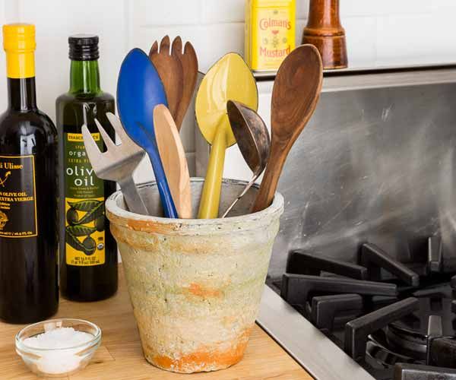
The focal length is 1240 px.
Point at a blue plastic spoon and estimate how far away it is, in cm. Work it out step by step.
Pixel: (141, 114)
Edges: (131, 50), (166, 216)
Apparent span = √((166 - 131)² + (216 - 50)²) = 170 px
True span ≈ 15.6 cm
Depth = focal length × true span / apparent span = 1240 × 15.6 / 170 = 113.8 cm
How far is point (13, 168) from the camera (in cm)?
119.9
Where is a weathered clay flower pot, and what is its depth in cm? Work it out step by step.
Pixel: (194, 277)
Edges: (188, 372), (201, 180)
Apparent span = √((201 - 188)² + (372 - 180)²) = 192 px
True span ≈ 17.4 cm
Depth = focal length × true span / apparent span = 1240 × 17.4 / 192 = 112.4 cm
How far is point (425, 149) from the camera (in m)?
1.564
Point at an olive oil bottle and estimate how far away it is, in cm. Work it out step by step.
Pixel: (83, 180)
Edges: (80, 34), (87, 299)
Apparent span = √((87 - 80)² + (299 - 34)²) = 265 px
True span ≈ 27.4 cm
Depth = focal length × true span / apparent span = 1240 × 27.4 / 265 = 128.2 cm
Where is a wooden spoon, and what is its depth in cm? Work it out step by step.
Pixel: (290, 112)
Edges: (258, 210), (310, 45)
Apparent span = √((310 - 258)² + (210 - 45)²) = 173 px
True span ≈ 15.8 cm
Depth = focal length × true span / apparent span = 1240 × 15.8 / 173 = 113.2 cm
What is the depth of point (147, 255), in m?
1.108
